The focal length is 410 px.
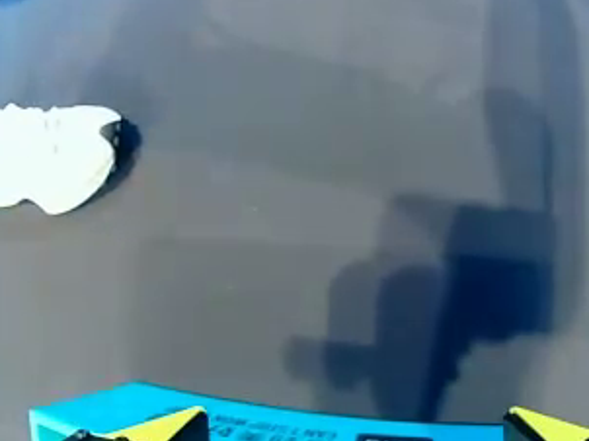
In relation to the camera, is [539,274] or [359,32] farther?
[359,32]

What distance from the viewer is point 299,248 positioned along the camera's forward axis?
0.356 metres

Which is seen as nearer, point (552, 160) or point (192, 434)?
point (192, 434)

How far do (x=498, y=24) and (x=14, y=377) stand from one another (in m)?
0.699

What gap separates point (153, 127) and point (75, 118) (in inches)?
3.47

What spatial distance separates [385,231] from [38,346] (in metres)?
0.418

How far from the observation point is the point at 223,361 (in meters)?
0.353

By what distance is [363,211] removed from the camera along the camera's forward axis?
1.147ft

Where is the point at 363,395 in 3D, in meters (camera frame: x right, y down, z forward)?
(0.055, 0.145, 0.319)

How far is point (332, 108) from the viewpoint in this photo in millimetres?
376

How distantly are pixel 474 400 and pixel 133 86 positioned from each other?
0.480 m

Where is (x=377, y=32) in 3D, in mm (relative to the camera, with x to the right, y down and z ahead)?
(77, -193, 383)

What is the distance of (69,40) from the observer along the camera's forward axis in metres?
0.498

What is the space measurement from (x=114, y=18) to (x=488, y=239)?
1.754ft

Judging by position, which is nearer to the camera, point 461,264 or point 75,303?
point 461,264

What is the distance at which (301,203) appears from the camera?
0.364m

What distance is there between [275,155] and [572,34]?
0.342 m

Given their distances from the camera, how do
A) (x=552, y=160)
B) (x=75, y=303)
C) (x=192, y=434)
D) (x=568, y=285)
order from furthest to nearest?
1. (x=75, y=303)
2. (x=552, y=160)
3. (x=568, y=285)
4. (x=192, y=434)

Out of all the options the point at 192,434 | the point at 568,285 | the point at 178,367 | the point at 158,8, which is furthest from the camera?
the point at 158,8

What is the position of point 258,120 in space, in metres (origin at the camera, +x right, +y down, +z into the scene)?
(-0.036, -0.097, 0.391)

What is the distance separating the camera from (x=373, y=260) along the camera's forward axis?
1.114 feet

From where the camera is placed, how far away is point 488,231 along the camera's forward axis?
12.65 inches

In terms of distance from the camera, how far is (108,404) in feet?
0.944
